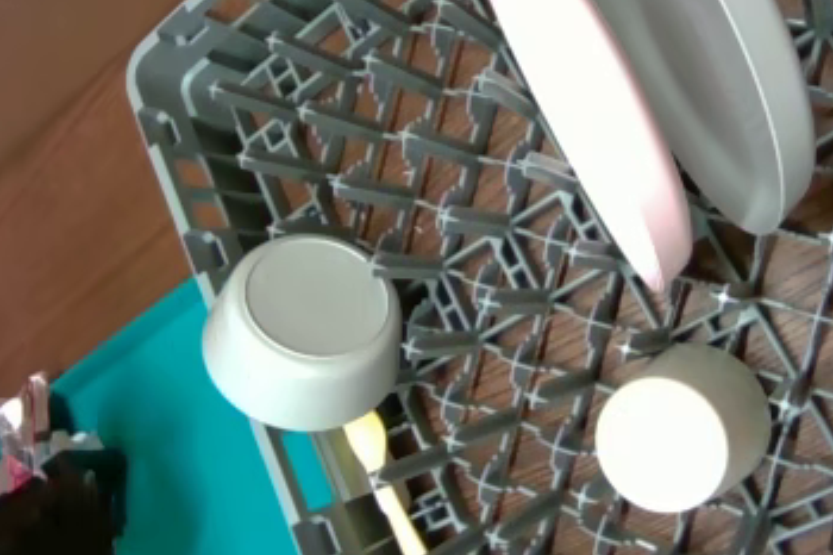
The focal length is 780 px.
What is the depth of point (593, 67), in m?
0.27
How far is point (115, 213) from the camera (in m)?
0.66
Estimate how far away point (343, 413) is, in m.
0.43
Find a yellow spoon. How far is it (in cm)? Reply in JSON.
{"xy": [365, 429], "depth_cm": 47.3}
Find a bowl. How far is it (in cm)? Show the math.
Location: (301, 329)
Endpoints: (203, 333), (398, 333)
Apparent size = 398 - 203 = 195 px
Real size ≈ 10.9 cm
Depth = focal length · real size / apparent size = 780 · 10.9 / 195 = 43.6 cm
